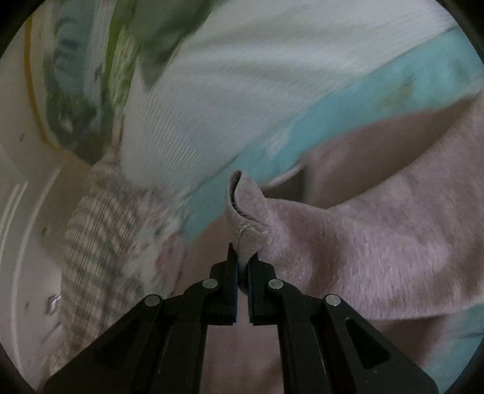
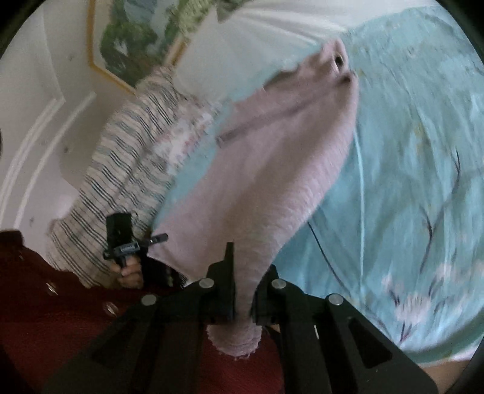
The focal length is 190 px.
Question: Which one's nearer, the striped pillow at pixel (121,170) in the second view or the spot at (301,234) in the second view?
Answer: The spot at (301,234) in the second view is closer to the camera.

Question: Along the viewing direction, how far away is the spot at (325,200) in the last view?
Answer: Roughly 16.2 cm from the viewpoint.

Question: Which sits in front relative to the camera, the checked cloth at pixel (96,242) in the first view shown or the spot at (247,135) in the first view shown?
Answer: The spot at (247,135) in the first view shown, it seems.

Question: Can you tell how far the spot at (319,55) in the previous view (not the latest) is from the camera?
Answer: Looks like 22.4 cm.

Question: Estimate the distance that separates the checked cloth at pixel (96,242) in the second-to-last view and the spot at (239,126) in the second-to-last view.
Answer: The distance is about 66.6 cm.

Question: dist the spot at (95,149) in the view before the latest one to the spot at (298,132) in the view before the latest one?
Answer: approx 126.1 cm

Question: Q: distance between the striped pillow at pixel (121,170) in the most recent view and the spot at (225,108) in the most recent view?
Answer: My estimate is 54.6 cm.

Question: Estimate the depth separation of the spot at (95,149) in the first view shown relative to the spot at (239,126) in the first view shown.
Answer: Around 54.4 cm deeper.

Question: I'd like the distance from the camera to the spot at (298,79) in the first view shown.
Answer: Approximately 27.4 cm.

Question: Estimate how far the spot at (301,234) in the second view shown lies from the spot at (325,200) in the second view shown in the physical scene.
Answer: My estimate is 3.9 cm.

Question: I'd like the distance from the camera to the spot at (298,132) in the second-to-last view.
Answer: 31.2 cm from the camera.

